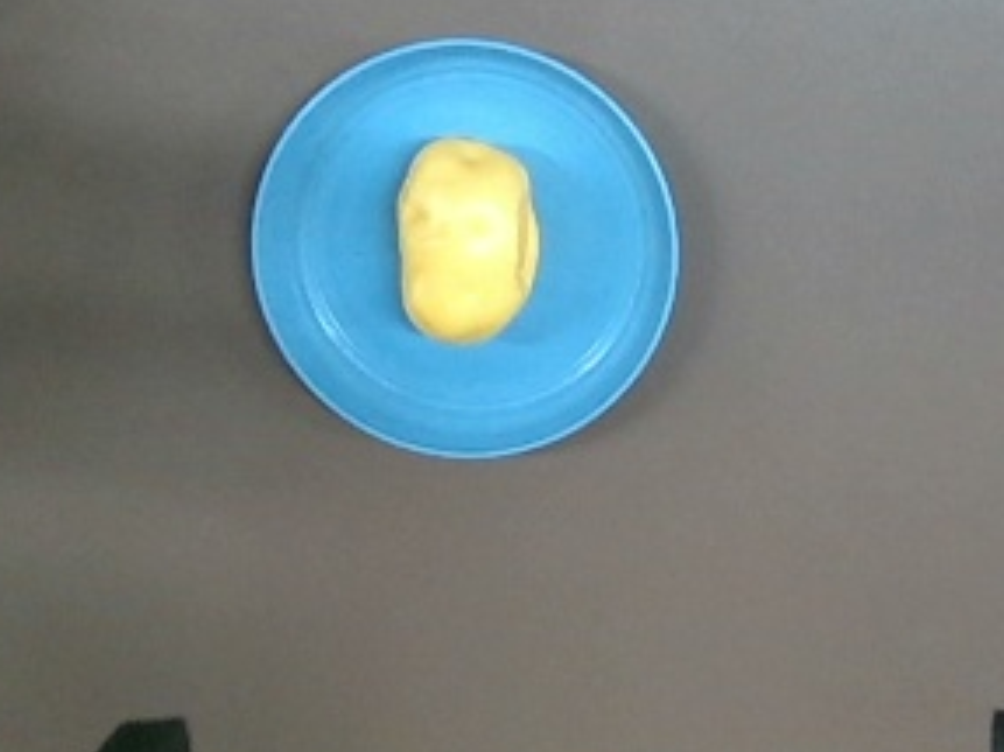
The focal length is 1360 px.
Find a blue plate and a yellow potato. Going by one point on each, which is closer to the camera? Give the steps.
Blue plate: pixel (502, 396), depth ≈ 65.9 cm
Yellow potato: pixel (470, 236), depth ≈ 59.9 cm
Compare the depths: 59.9 < 65.9
Closer to the camera: yellow potato
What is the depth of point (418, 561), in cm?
68.7
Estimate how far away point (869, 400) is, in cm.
67.3
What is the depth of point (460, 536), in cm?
68.5
